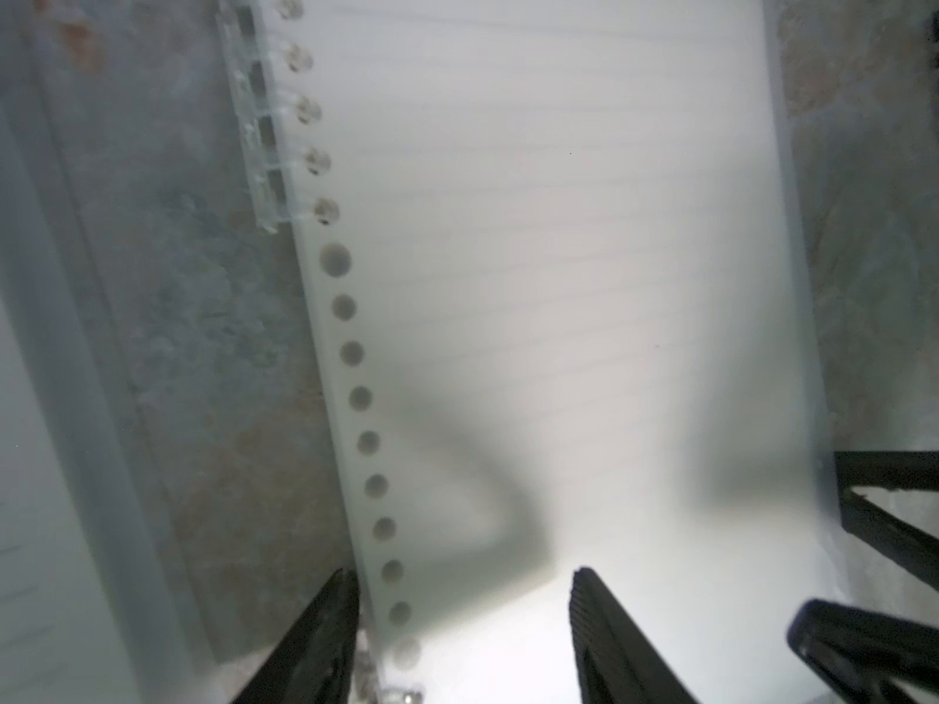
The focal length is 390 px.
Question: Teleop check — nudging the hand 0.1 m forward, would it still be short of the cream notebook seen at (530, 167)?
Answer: nope

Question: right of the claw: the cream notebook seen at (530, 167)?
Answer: yep

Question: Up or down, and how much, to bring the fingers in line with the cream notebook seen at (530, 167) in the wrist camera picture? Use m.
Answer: up: 0.08 m

